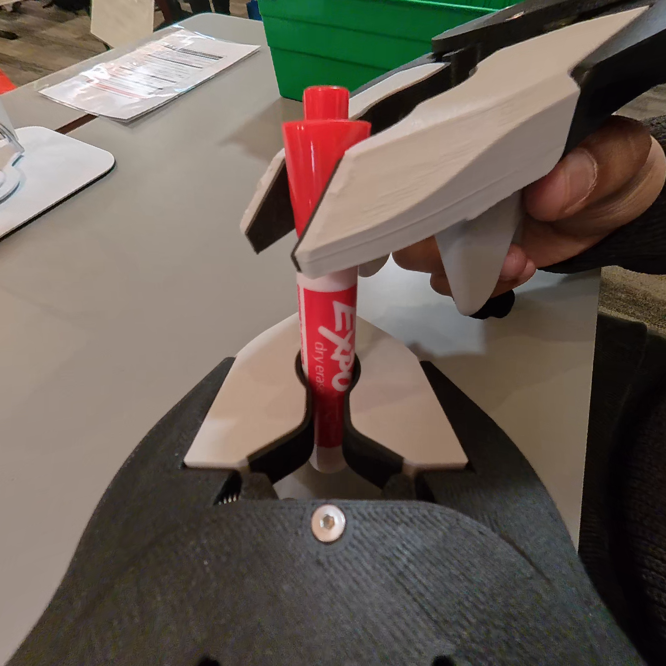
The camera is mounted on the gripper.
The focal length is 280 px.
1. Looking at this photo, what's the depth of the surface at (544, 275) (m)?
About 0.22 m
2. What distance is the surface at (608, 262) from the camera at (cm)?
About 17 cm
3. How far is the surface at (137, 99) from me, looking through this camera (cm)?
About 38 cm
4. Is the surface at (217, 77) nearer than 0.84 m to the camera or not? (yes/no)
Yes
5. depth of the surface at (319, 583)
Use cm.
About 4 cm
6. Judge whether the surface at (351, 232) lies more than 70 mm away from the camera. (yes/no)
No
